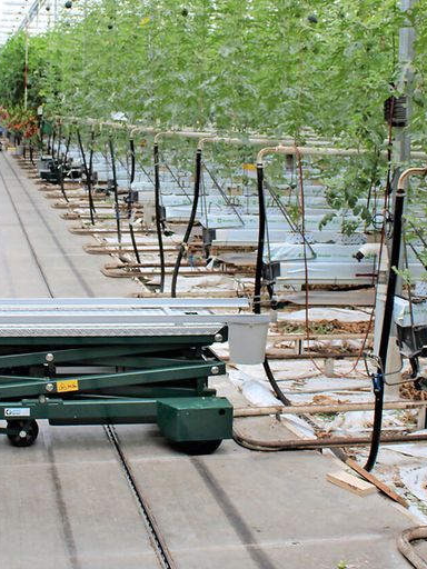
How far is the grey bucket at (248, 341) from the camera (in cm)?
450.4
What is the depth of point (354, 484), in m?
4.047
